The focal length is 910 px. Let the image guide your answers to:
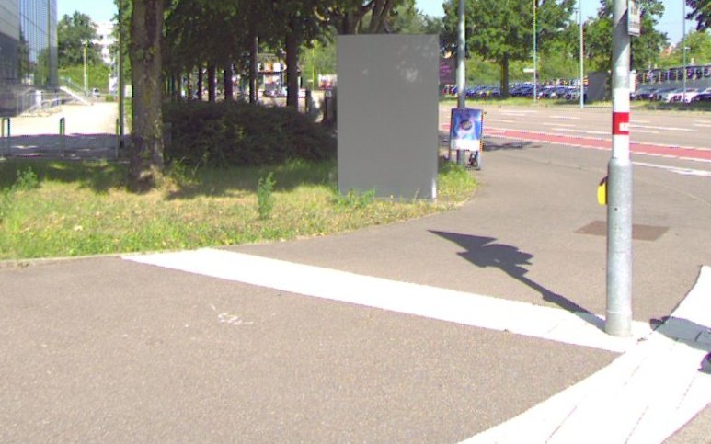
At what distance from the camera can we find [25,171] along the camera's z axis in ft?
52.3

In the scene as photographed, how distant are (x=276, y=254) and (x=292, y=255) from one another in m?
0.14

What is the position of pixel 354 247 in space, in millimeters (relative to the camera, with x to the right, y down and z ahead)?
(-27, 233, 8965)

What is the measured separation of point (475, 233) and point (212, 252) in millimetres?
3245

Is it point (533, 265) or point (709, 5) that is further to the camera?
point (709, 5)

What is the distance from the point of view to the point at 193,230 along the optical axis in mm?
9502

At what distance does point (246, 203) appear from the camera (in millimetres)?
11880

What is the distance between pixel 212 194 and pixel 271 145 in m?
5.93

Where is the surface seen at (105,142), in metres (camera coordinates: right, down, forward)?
(-7.05, -2.11, 25.02)

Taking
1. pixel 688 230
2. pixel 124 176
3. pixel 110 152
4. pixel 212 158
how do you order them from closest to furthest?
pixel 688 230 < pixel 124 176 < pixel 212 158 < pixel 110 152

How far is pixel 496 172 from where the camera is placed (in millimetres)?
18596

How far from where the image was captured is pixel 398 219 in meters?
11.0

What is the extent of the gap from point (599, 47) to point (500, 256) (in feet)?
224

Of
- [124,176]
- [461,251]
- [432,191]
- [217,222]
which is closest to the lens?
[461,251]

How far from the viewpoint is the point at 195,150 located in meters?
18.5

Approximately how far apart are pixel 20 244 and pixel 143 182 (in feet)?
19.9

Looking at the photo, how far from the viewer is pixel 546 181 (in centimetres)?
1689

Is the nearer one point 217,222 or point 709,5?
point 217,222

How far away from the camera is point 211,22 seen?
33.8 m

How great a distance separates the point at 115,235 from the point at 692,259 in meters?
5.59

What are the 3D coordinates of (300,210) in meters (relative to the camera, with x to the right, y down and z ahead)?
(-0.69, -0.14, 11.17)

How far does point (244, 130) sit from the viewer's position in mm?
19149

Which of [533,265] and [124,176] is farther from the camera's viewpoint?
[124,176]
